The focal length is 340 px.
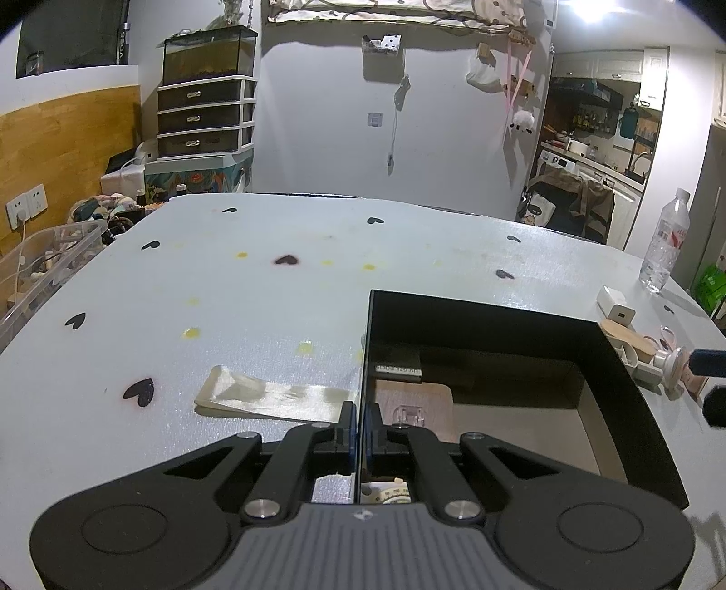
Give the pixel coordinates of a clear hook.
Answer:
(411,411)

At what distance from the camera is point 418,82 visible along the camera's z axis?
1.01 meters

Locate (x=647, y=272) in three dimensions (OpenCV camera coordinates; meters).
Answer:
(0.585, -0.119, 0.502)

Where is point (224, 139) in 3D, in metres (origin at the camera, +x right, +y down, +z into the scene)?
(-0.464, -0.651, 0.949)

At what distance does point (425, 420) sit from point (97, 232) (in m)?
0.64

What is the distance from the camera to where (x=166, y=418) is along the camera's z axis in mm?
209

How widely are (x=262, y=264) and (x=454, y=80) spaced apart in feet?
3.78

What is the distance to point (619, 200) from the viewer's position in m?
1.70

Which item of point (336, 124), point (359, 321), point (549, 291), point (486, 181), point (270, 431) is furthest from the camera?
point (486, 181)

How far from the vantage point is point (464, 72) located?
959 mm

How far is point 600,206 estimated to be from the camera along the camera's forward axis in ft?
3.72

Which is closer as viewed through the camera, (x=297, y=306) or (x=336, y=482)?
(x=336, y=482)

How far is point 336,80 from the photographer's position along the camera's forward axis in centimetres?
100.9

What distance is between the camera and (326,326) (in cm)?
31.1

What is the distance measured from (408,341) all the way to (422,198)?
3.880ft

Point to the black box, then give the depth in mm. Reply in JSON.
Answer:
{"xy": [626, 377], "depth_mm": 193}

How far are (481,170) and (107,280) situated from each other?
132.5 centimetres

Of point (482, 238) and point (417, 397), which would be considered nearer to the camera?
point (417, 397)

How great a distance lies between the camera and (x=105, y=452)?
0.576 ft
